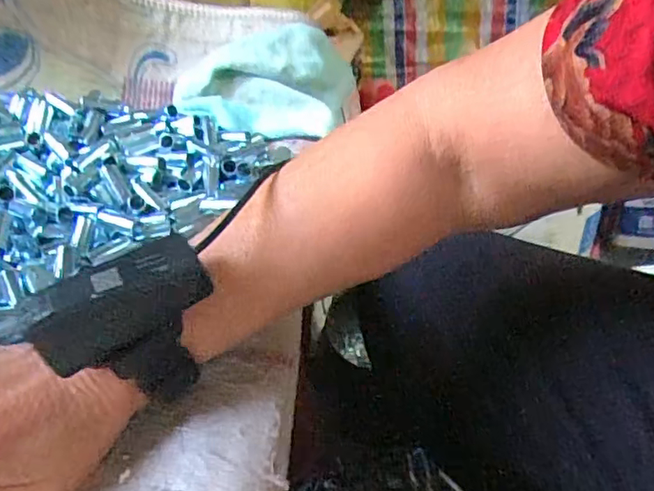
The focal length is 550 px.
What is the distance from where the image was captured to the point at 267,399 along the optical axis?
0.892ft

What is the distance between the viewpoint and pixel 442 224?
0.29 m

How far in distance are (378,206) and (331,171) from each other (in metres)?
0.03

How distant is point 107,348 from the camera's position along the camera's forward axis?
0.22 metres

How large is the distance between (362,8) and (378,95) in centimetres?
31.3

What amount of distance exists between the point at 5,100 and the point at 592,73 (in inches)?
20.01

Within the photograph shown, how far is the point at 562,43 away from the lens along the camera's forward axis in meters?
0.22

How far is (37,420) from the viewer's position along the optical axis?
218 millimetres

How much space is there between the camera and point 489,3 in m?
1.20

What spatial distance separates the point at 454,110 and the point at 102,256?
268 millimetres

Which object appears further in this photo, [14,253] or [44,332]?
[14,253]

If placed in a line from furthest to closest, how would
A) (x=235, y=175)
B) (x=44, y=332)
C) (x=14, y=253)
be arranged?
(x=235, y=175)
(x=14, y=253)
(x=44, y=332)

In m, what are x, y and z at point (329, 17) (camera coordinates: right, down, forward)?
(0.005, -0.425, 1.017)

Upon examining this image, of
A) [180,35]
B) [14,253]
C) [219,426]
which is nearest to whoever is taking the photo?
[219,426]

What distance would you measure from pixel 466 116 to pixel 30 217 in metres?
0.33

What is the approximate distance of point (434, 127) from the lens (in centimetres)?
25.3

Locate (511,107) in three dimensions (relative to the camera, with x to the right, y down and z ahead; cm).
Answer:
(7.9, -5.9, 23.4)

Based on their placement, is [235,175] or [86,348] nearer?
[86,348]

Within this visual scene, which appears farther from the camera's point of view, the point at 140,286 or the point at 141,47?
the point at 141,47

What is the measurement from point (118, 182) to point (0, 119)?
0.428 ft

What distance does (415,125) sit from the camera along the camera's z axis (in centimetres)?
25.8

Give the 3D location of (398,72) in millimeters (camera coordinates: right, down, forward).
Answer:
(182, -442, 1390)

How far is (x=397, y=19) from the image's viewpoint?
124.9cm
